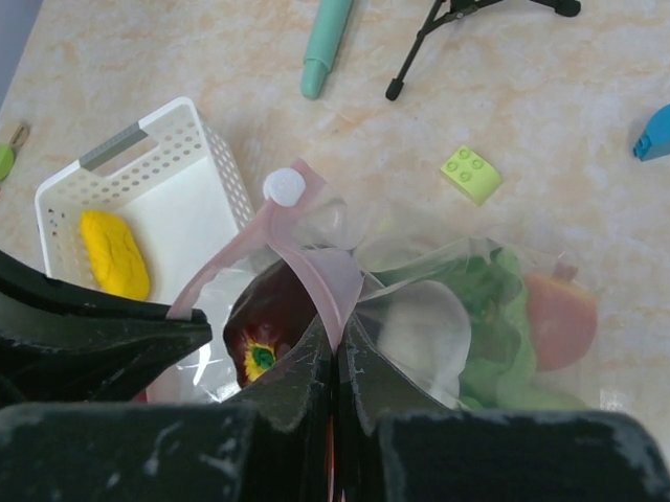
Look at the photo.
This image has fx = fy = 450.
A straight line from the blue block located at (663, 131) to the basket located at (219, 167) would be 38.4 centimetres long.
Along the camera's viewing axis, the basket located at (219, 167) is 43.5 centimetres out.
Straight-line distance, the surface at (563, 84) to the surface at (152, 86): 49.3 centimetres.
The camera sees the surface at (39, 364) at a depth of 16.5 centimetres.
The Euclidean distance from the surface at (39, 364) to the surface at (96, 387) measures 3.7 centimetres.
